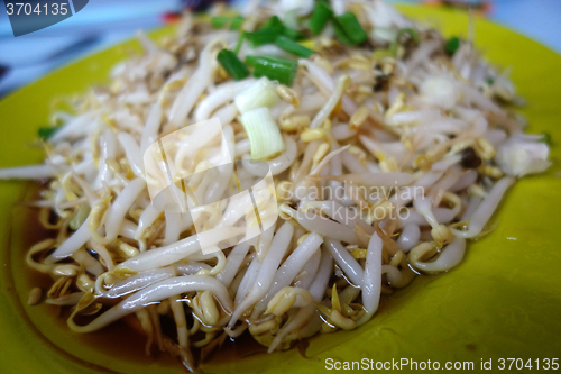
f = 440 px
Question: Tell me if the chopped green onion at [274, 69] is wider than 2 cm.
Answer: no

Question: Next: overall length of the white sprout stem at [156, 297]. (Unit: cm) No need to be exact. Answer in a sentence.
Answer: From one end to the other, the white sprout stem at [156, 297] is roughly 5 cm.

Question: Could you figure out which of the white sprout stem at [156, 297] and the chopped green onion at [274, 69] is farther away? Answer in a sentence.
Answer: Comparing the white sprout stem at [156, 297] with the chopped green onion at [274, 69], the object at greater depth is the chopped green onion.

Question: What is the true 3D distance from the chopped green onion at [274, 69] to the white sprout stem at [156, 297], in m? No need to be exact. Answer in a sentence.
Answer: The distance separating the chopped green onion at [274, 69] and the white sprout stem at [156, 297] is roughly 0.09 m.

